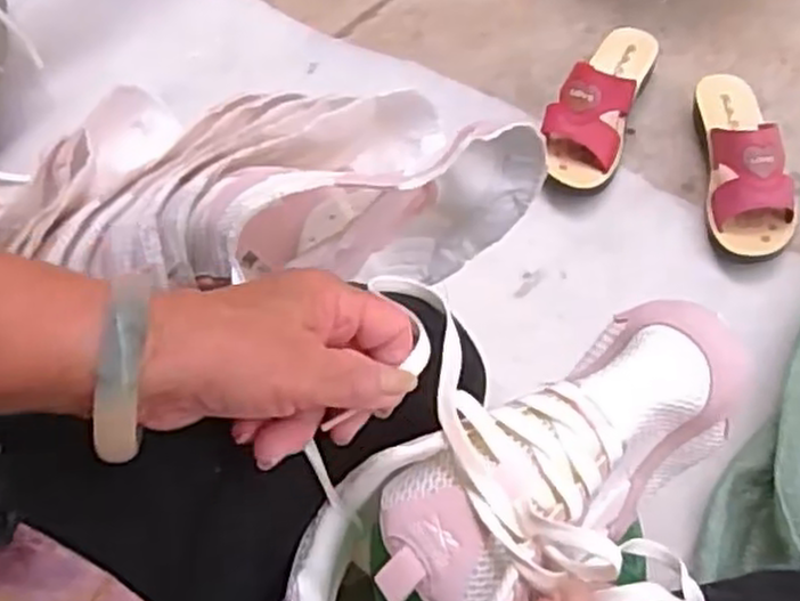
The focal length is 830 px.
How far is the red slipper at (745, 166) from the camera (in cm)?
84.6
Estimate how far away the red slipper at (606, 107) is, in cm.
89.6
